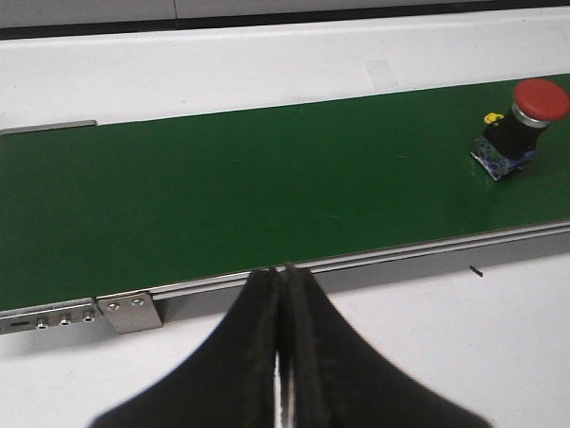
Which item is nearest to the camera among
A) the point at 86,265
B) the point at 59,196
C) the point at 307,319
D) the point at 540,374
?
the point at 307,319

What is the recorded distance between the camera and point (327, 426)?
6.1 centimetres

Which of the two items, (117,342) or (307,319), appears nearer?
(307,319)

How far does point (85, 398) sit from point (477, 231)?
0.306m

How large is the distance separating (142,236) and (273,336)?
259 millimetres

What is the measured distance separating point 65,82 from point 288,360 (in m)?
0.490

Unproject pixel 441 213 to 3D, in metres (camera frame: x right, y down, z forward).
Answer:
(0.118, -0.001, 0.352)

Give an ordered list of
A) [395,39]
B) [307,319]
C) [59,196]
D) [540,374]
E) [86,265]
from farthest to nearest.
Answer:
[395,39] > [540,374] > [59,196] > [86,265] > [307,319]

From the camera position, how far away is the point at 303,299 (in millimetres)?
97

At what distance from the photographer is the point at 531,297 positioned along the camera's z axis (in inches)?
15.66

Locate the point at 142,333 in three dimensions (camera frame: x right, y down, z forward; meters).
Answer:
(-0.110, 0.092, 0.360)

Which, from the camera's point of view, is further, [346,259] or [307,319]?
[346,259]

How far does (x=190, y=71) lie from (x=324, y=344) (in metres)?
0.481

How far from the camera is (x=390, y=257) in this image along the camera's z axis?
34.3 cm

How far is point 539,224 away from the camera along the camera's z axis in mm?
353

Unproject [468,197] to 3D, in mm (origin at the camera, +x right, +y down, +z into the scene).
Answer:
(142, -13, 360)

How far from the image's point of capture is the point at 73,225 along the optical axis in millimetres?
328

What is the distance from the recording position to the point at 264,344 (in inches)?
3.20

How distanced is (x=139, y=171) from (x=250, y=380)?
311 millimetres

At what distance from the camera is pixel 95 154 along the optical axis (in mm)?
361

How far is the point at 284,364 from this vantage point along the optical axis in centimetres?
9.7

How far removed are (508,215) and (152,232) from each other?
0.865ft
